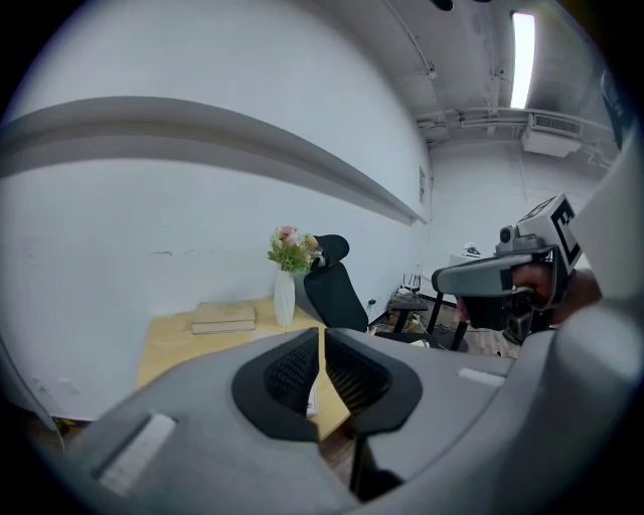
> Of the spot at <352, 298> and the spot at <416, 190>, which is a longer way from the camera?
spot at <416, 190>
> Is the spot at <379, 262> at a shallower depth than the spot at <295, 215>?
Nope
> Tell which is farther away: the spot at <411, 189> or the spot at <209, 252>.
spot at <411, 189>
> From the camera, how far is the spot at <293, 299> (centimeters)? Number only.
52.2
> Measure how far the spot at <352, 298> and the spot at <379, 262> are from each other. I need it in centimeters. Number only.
82.4
